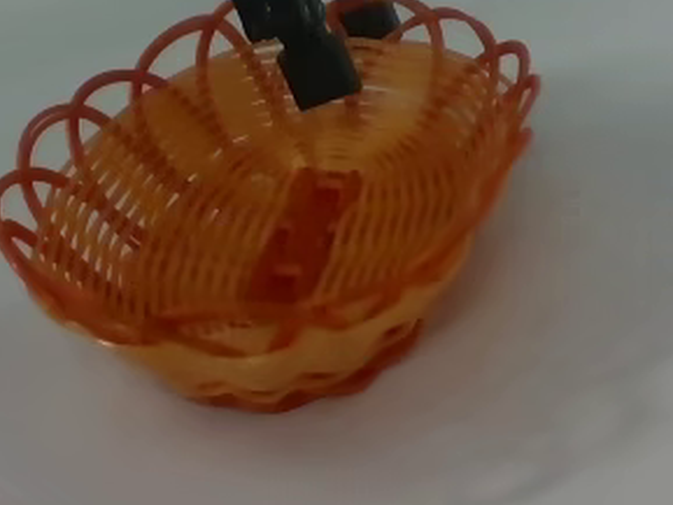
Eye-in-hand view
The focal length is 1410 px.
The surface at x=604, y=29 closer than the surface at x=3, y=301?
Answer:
No.
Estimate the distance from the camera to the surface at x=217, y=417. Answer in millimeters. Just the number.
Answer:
328
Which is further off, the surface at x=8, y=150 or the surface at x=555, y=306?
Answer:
surface at x=8, y=150
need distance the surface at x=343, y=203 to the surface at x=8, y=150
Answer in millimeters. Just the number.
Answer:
142
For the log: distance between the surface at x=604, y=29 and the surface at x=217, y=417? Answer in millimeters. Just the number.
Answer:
239
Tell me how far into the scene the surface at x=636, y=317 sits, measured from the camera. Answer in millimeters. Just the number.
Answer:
345
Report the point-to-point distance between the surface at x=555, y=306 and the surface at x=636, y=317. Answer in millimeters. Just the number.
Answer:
20
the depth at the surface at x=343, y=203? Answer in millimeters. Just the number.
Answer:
376
